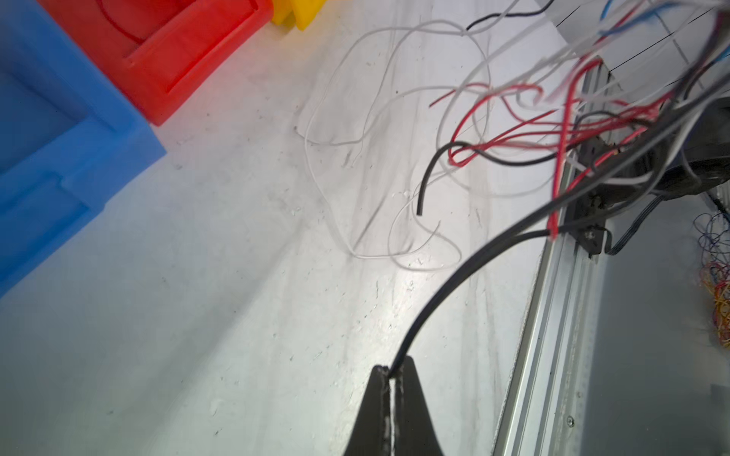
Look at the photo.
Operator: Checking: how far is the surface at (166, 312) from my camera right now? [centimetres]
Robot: The surface at (166, 312) sits about 15.2 cm away.
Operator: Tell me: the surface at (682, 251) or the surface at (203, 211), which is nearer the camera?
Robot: The surface at (203, 211) is closer.
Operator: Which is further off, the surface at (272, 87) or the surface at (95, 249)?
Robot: The surface at (272, 87) is more distant.
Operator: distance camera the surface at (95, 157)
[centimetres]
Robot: About 10.9 cm from the camera.
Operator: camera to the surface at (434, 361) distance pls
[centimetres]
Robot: Depth: 22.4 cm.
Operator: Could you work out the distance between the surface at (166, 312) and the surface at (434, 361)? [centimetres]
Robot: Roughly 19.9 cm.
